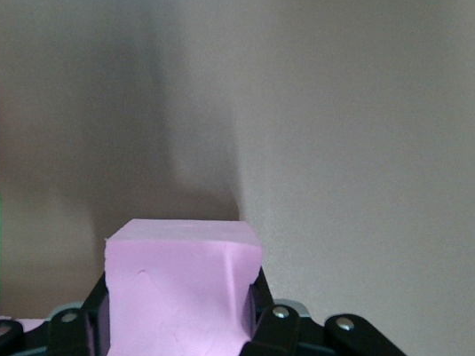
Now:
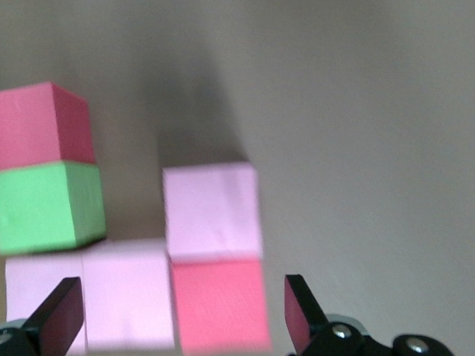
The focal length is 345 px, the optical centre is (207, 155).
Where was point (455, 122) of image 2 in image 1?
out of view
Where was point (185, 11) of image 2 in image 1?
out of view
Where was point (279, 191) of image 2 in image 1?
[271, 264]
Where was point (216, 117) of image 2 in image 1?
[197, 145]
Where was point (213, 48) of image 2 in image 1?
[208, 42]
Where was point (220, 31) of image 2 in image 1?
[222, 19]
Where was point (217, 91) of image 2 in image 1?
[205, 107]
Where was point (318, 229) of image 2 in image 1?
hidden
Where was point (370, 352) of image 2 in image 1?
on the gripper
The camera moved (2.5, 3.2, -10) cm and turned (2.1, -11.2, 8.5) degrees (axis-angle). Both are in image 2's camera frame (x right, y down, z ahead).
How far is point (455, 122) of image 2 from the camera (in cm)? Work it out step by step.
Same point in image 1: out of view, so can't triangulate
Estimated depth: about 27.9 cm
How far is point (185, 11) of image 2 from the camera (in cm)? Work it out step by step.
Same point in image 1: out of view, so can't triangulate
Estimated depth: about 30.8 cm
